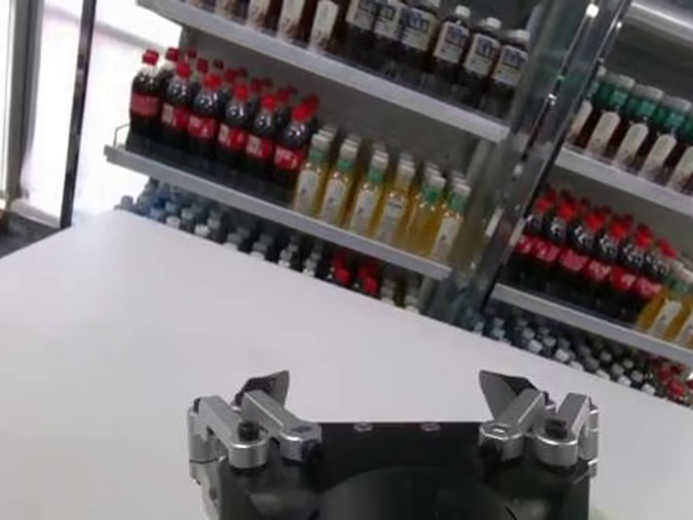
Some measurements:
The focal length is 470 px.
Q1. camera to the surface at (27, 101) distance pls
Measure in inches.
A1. Depth: 68.5 in.

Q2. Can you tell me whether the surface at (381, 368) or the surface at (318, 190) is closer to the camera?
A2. The surface at (381, 368) is closer.

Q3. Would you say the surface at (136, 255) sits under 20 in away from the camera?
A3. no

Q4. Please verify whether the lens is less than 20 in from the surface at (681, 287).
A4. no

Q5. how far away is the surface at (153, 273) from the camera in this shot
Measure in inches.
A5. Around 22.7 in.

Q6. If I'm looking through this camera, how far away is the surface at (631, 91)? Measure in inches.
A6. It's 37.7 in away.

